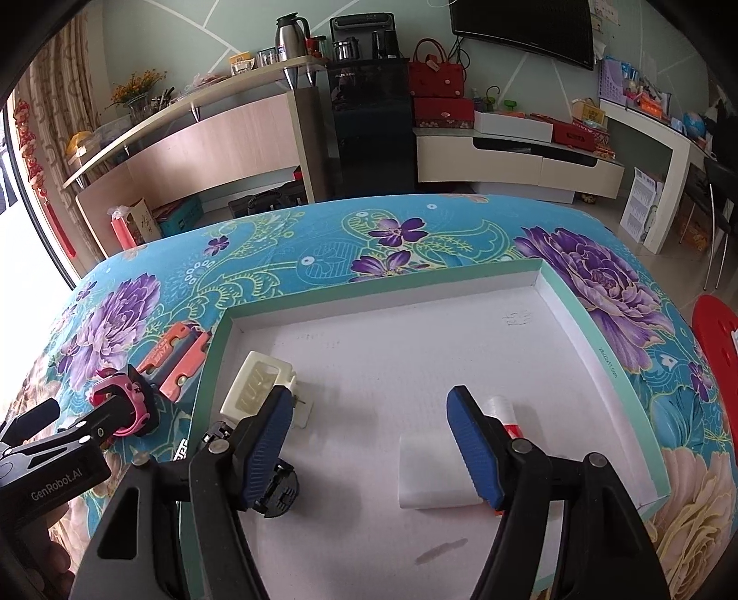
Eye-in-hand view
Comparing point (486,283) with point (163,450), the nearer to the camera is point (163,450).
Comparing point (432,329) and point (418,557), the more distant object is point (432,329).
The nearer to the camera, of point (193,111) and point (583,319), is point (583,319).
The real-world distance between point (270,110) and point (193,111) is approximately 42.5 cm.
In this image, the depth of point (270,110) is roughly 101.0 cm.
